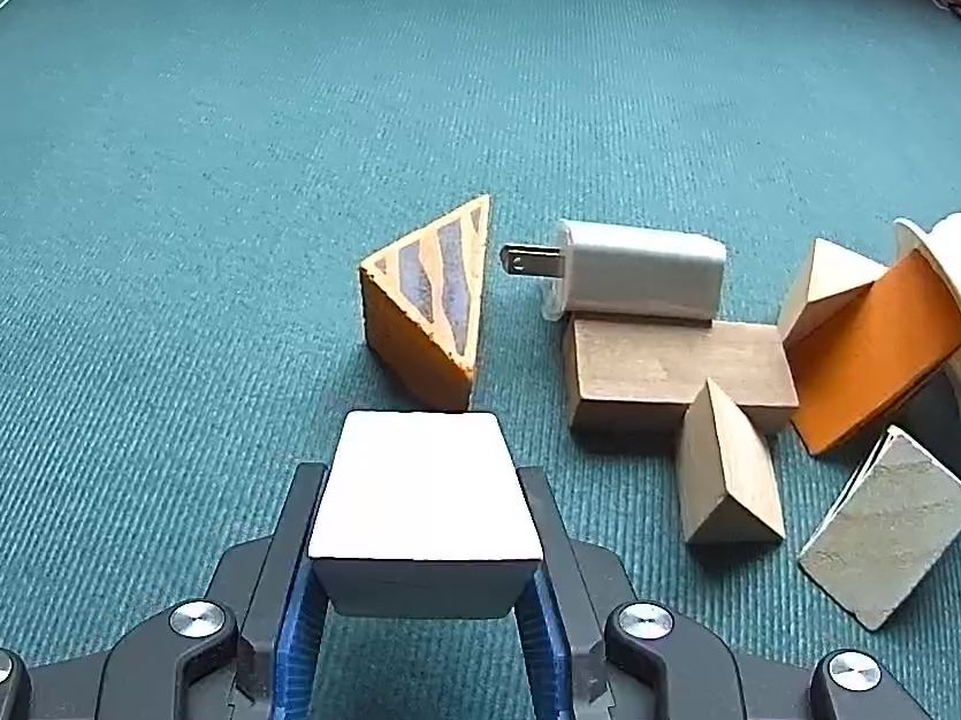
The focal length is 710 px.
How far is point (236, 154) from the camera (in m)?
0.246
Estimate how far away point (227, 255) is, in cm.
21.2
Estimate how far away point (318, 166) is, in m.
0.240
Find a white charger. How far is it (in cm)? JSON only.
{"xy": [602, 266], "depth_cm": 17.4}
